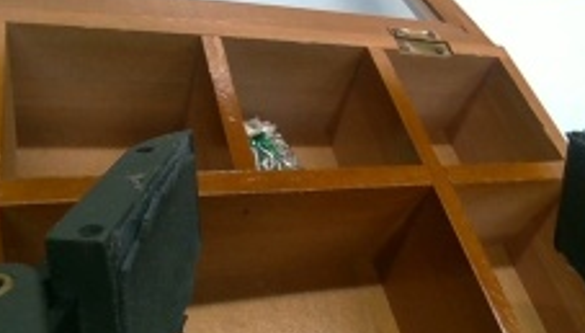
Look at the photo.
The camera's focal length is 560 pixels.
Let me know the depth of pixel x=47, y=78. 0.185 meters
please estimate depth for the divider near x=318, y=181 0.161 meters
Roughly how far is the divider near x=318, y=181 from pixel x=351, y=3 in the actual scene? 0.132 meters
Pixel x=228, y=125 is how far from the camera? 0.166 meters
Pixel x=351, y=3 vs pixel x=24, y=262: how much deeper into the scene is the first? 0.114 meters
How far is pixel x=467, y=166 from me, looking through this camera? 0.184 meters
